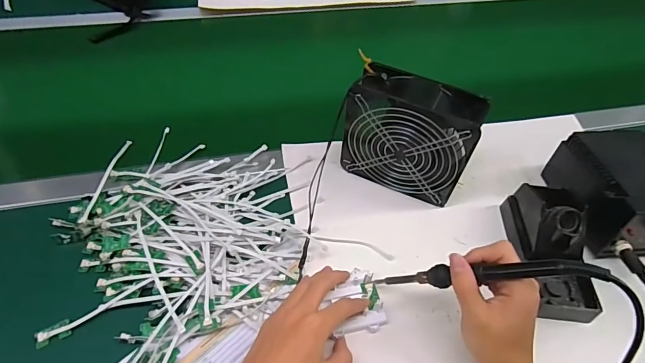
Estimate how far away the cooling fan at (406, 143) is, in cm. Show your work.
Edge pixels: (345, 97), (476, 146)
Real size parallel to the image plane ≈ 17.6 cm
Size in the image = √((476 - 345)² + (146 - 97)²) = 140 px
Focal length ≈ 390 px
Distance from the camera = focal length · real size / size in the image = 390 · 17.6 / 140 = 49.0 cm
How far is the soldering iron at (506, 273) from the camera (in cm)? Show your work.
Edge pixels: (372, 281), (609, 270)
Real size parallel to the image plane ≈ 21.3 cm
Size in the image = √((609 - 372)² + (281 - 270)²) = 237 px
Distance from the camera = focal length · real size / size in the image = 390 · 21.3 / 237 = 35.1 cm
